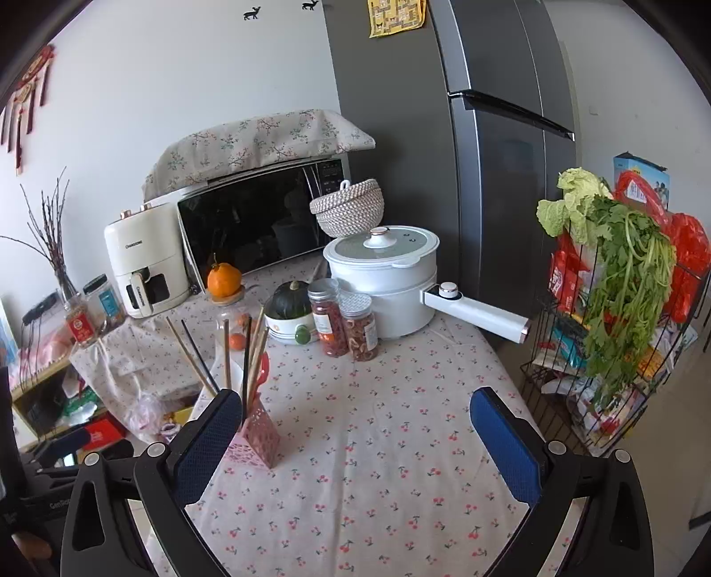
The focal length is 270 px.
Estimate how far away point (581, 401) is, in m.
0.36
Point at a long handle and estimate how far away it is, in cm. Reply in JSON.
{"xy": [137, 281], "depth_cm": 51.5}
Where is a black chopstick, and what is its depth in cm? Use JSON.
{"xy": [213, 383], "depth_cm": 35.3}
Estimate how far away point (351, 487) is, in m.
0.31
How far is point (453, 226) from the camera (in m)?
0.66
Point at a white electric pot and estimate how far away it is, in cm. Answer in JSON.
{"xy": [389, 263], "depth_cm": 45.0}
